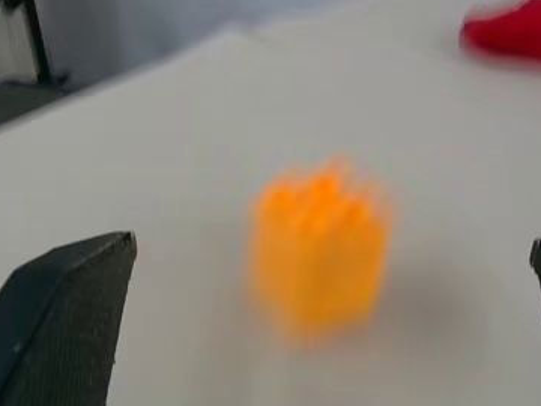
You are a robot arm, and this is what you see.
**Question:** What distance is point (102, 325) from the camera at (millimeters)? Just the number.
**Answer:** 86

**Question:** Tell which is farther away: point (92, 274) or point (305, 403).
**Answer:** point (305, 403)

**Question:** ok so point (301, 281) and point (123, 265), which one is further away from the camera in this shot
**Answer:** point (301, 281)

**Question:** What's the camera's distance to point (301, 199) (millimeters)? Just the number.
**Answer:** 187

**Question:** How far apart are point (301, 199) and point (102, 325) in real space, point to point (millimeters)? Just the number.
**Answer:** 108

